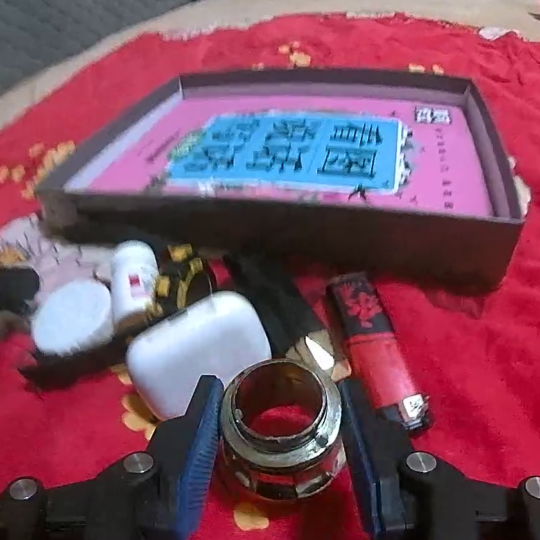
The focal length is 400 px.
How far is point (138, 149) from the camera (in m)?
0.317
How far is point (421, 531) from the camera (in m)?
0.059
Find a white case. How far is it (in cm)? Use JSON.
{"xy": [198, 345], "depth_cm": 15.0}
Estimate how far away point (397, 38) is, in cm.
47.0
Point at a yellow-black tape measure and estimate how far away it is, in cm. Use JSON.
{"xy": [179, 280], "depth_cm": 16.6}
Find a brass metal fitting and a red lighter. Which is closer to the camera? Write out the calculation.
Brass metal fitting: at (282, 438), depth ≈ 10.3 cm
Red lighter: at (378, 351), depth ≈ 15.9 cm
Compare the depths: 10.3 < 15.9
Closer to the camera: brass metal fitting
